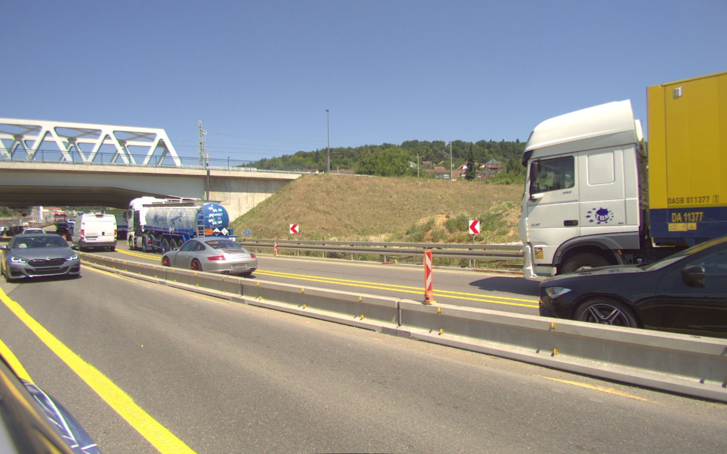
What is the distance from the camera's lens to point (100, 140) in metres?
54.0

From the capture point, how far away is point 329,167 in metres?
47.4

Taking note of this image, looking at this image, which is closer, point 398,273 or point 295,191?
point 398,273

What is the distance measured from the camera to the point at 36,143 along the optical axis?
51238 millimetres

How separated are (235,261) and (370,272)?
15.8 ft

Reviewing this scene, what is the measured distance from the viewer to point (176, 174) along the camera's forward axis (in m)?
41.3

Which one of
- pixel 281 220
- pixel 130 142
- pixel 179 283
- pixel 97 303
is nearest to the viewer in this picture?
pixel 97 303

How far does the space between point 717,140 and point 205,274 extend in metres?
10.3

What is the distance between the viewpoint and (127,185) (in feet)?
134

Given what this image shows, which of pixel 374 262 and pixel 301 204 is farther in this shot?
pixel 301 204

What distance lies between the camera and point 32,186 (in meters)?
37.7

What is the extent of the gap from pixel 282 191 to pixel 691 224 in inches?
1552

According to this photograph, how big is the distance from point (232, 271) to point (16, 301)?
4682mm

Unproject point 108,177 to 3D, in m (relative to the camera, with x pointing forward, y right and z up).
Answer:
(40.29, -26.59, 5.02)

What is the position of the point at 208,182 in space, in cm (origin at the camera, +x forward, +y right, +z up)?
(4264, -1685, 477)

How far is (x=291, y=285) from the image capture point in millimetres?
10484

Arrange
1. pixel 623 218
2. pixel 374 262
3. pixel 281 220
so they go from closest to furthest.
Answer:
pixel 623 218
pixel 374 262
pixel 281 220

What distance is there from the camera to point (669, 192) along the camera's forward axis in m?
6.73

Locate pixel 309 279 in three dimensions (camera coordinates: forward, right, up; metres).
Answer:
(11.81, -1.50, -1.64)

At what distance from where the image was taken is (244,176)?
1730 inches

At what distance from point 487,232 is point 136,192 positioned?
36438mm

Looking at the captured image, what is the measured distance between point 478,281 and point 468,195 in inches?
1570

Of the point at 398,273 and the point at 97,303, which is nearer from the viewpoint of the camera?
the point at 97,303
